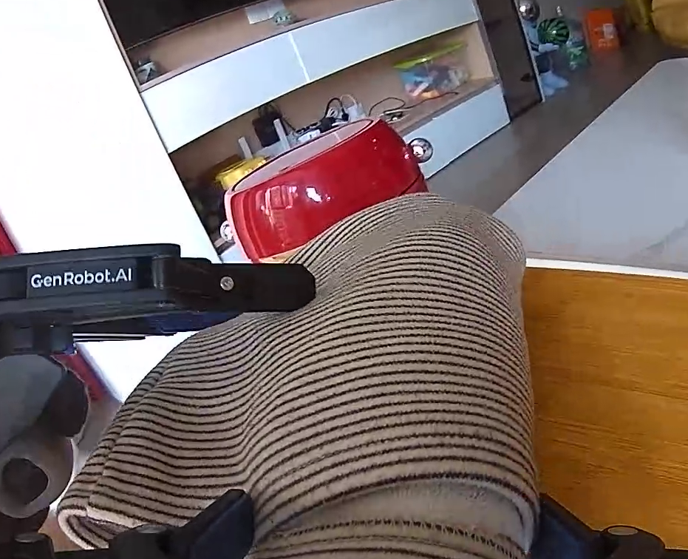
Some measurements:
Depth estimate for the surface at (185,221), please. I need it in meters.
1.51
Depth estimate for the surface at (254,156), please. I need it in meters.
1.98
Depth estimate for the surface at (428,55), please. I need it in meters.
2.44
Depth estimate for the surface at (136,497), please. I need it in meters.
0.14
